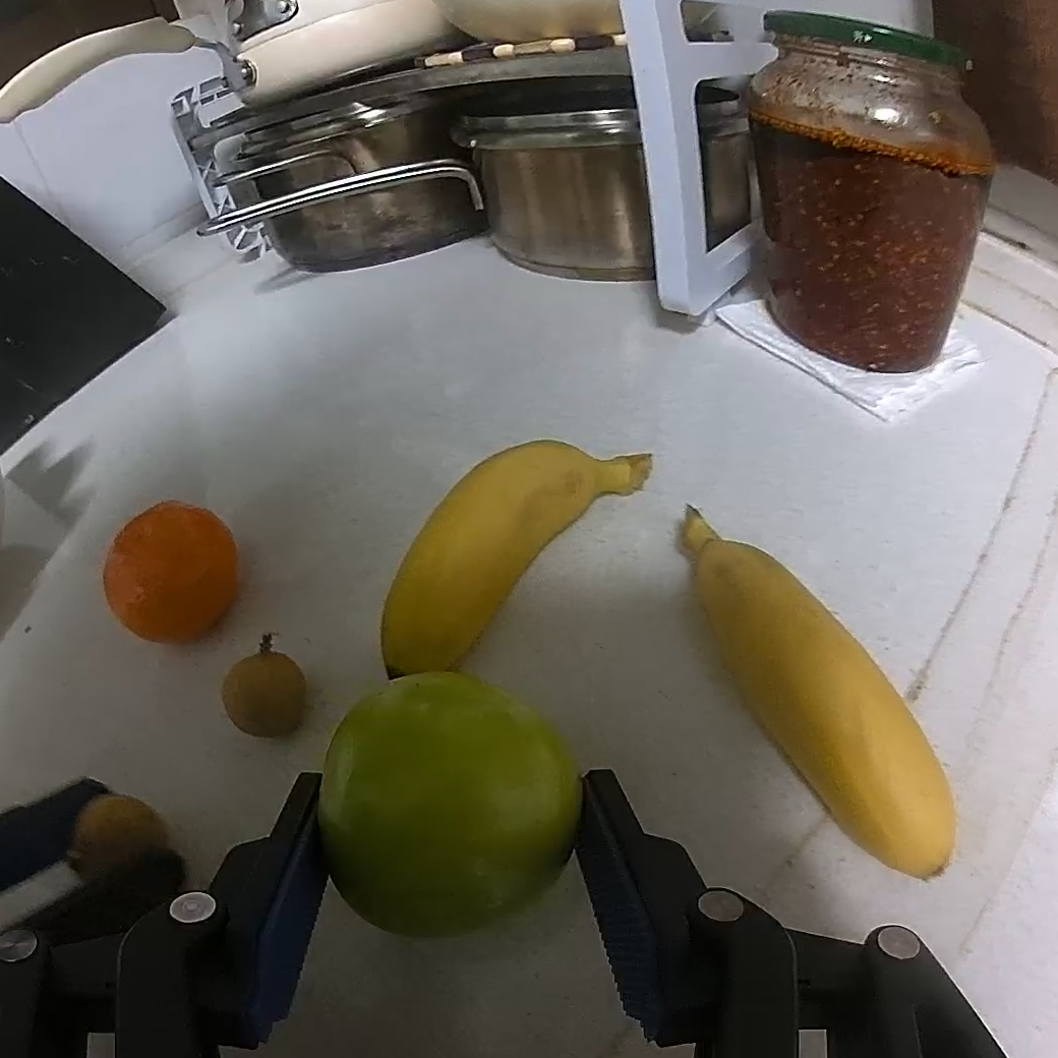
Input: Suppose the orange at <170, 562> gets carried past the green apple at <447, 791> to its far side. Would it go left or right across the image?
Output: right
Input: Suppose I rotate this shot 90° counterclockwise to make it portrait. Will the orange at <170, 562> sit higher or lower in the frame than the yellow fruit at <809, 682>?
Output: lower
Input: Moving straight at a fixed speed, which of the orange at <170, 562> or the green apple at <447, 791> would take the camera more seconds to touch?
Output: the orange
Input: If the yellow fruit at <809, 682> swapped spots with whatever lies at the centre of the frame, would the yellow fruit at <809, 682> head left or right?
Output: left
